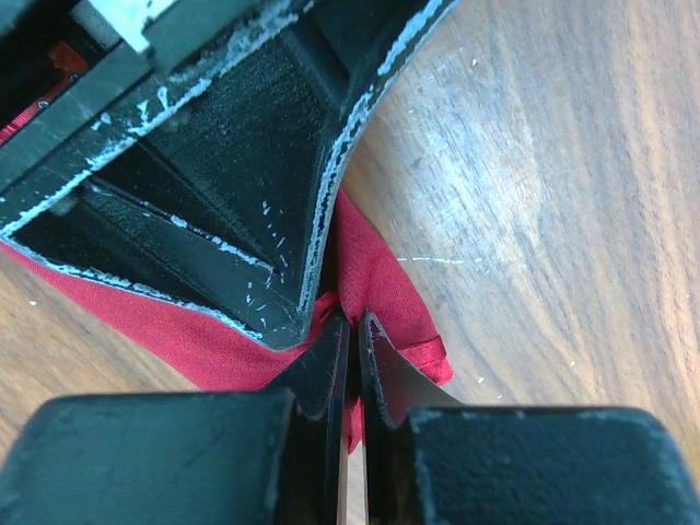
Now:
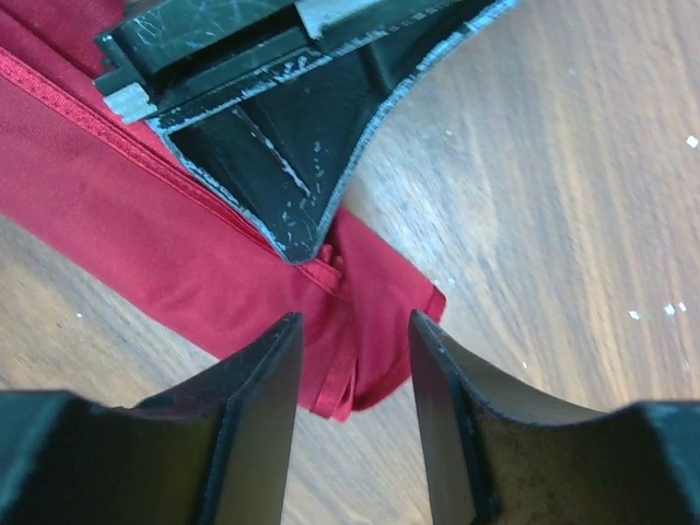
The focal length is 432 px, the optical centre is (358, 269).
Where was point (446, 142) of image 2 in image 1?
[471, 75]
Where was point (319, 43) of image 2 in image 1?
moved
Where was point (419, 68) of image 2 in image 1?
moved
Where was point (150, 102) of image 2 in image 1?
moved
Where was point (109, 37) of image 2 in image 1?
moved
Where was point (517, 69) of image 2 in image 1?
out of view
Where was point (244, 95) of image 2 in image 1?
moved
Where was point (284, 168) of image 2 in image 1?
moved
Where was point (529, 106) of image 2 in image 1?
[590, 18]
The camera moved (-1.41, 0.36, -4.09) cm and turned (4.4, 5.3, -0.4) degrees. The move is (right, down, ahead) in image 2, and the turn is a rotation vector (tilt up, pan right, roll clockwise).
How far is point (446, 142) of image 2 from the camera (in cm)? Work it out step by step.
Match in image 1: (471, 75)
Lens distortion: small
With the camera's turn undone = (471, 75) rotated by (-4.4, -5.3, 0.4) degrees = (428, 118)
Shift in y = 118 - 142 = -24 px
Pixels from centre = 118 - 269 = -151 px
Depth = (focal length * move down - pixels from centre * move ahead) / shift = (432 * 0.36 - (-151) * (-4.09)) / (-24) = (155.52 - 617.59) / (-24) = -462.07 / (-24) = 19.3 cm
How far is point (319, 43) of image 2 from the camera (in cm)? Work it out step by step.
Match in image 1: it moved, so can't triangulate
Estimated depth ~ 9.7 cm
